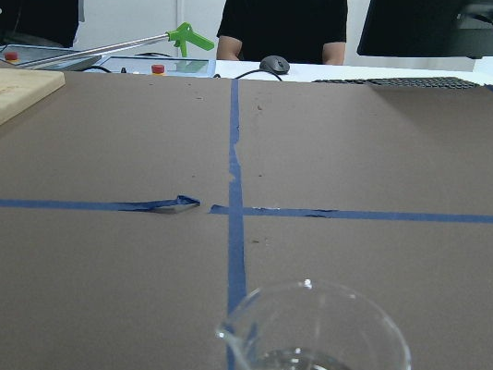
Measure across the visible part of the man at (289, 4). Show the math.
True size ≈ 44.6 cm
Edge pixels: (226, 2), (346, 7)
Size in the image = √((346 - 226)² + (7 - 2)²) = 120 px
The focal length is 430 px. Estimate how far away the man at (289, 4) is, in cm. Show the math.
Distance = focal length × true size / size in the image = 430 × 44.6 / 120 = 159.8 cm
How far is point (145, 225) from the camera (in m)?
0.280
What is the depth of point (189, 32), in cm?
117.5
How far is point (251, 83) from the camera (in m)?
0.638
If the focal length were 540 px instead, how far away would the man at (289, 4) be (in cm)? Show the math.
Distance = focal length × true size / size in the image = 540 × 44.6 / 120 = 200.7 cm
